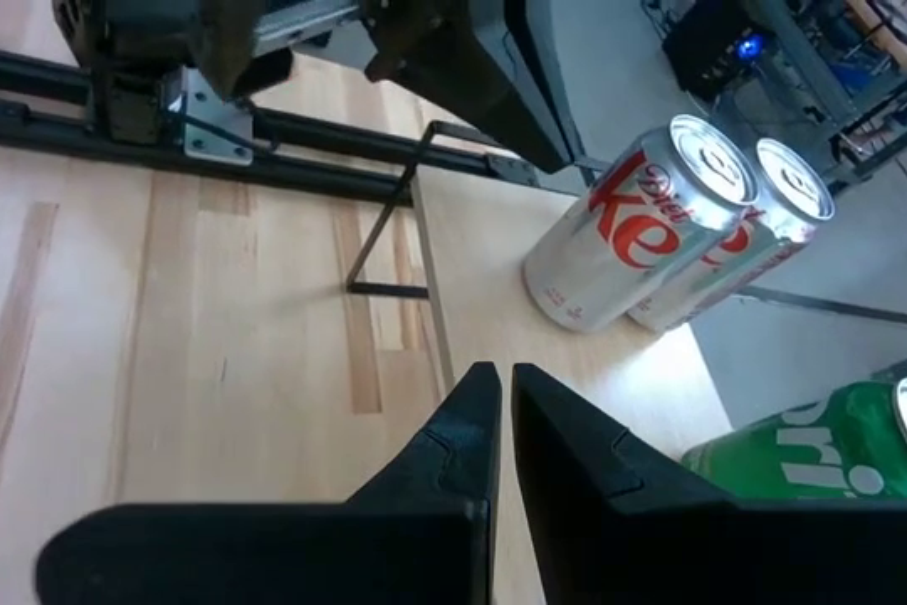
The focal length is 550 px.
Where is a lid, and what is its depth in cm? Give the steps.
Position in the image: (714, 160)
Edge pixels: (673, 119), (753, 200)
Apparent size = √((753 - 673)² + (200 - 119)²) = 114 px
True size ≈ 5.5 cm
Distance from the camera = focal length × true size / apparent size = 550 × 5.5 / 114 = 26.5 cm
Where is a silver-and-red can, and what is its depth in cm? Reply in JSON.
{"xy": [793, 209], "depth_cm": 26.9}
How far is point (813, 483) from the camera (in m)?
0.23
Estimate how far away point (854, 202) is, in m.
3.35
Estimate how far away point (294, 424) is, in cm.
37.1
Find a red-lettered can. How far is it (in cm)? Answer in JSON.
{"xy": [659, 210], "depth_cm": 24.6}
